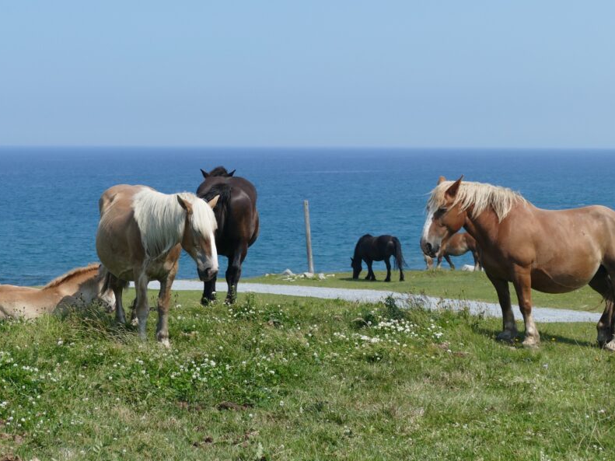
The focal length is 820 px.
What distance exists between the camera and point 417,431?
26.9ft

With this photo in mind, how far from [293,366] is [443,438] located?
2753mm

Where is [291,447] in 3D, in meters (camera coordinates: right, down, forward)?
(-0.15, 2.08, 7.83)

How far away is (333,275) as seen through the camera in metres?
30.1

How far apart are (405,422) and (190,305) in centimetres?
751

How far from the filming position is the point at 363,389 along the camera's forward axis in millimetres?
9727

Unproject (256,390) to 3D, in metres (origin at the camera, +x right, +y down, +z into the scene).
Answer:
(-0.59, 1.84, 9.39)

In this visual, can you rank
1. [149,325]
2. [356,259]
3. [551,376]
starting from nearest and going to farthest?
[551,376] → [149,325] → [356,259]

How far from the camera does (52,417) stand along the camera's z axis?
27.8 feet

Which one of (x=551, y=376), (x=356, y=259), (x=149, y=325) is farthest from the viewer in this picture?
(x=356, y=259)

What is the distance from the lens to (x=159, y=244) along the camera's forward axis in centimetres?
1124

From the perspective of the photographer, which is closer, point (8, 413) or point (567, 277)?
point (8, 413)

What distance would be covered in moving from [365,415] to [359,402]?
0.50m

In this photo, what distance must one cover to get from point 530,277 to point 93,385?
21.1ft

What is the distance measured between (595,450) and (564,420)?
0.78 m

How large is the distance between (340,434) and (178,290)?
13.0 meters

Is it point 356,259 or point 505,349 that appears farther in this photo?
point 356,259

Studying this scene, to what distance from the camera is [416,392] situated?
9477 millimetres

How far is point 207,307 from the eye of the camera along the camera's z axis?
1387cm

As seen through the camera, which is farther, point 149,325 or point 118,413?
point 149,325

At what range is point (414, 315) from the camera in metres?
12.8

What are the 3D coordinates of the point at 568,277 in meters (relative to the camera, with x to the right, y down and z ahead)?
(3.85, 0.70, 12.00)

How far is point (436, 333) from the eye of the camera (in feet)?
39.6
